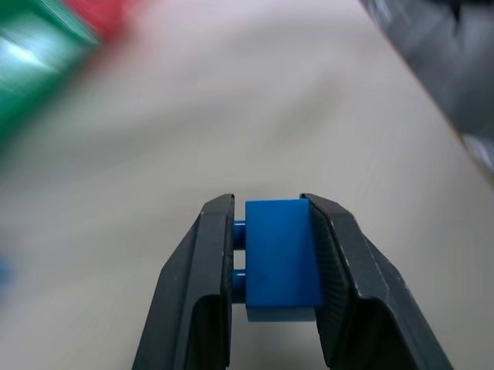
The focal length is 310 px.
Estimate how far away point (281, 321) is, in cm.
8.3
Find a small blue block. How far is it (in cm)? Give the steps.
Position in the image: (283, 283)
Opposite edges: (280, 200), (284, 320)
Size in pixels = sqrt((284 - 280)^2 + (320 - 200)^2) = 120 px
Physical size ≈ 3.2 cm
Depth = focal length * physical size / size in pixels = 310 * 3.2 / 120 = 8.3 cm
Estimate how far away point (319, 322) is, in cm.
7.5
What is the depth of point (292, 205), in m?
0.09
